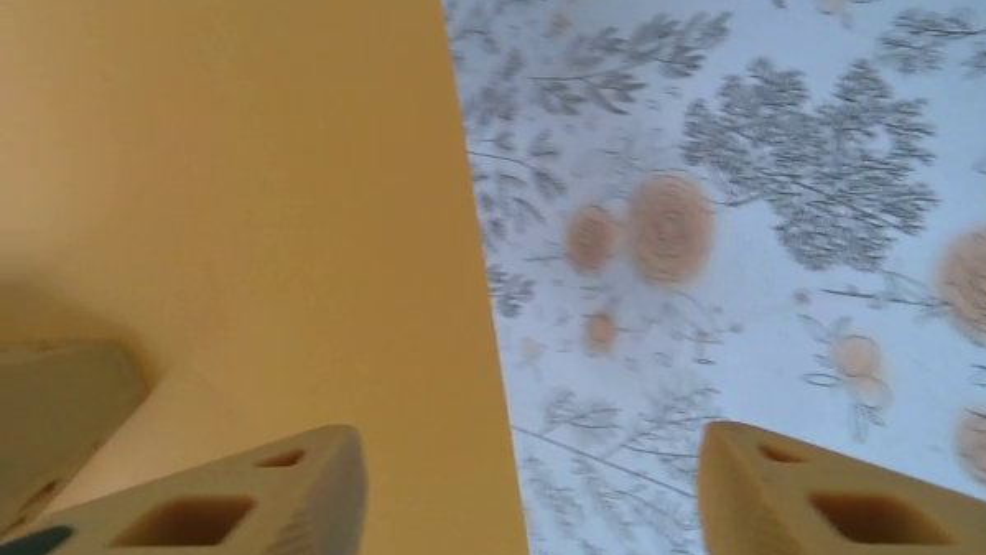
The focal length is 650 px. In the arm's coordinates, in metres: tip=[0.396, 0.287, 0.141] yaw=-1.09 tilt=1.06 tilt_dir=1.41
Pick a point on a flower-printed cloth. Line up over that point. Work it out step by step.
Flower-printed cloth: pixel (751, 48)
Spot straight below the gripper: (927, 377)
Error right in the picture: about -0.046 m
Error up in the picture: about 0.100 m
Picture right, in the arm's axes = (cos(yaw), sin(yaw)) = (cos(-1.09), sin(-1.09)) = (0.462, -0.887)
Picture up, in the arm's axes = (-sin(yaw), cos(yaw)) = (0.887, 0.462)
Move = error right * picture right + error up * picture up = -0.046 * (0.462, -0.887) + 0.100 * (0.887, 0.462) = (0.067, 0.087) m
Target = tip + move = (0.396, 0.287) + (0.067, 0.087) = (0.463, 0.374) m
Distance to move = sqrt(0.067^2 + 0.087^2) = 0.110 m
Lined up already (within 0.02 m)? 0.110 >= 0.02, so no
